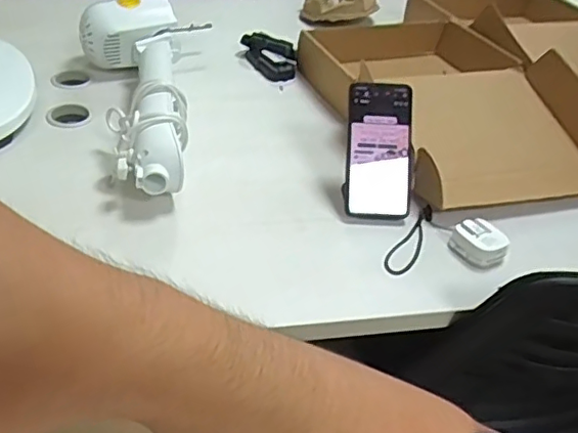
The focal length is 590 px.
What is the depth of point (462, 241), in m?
0.647
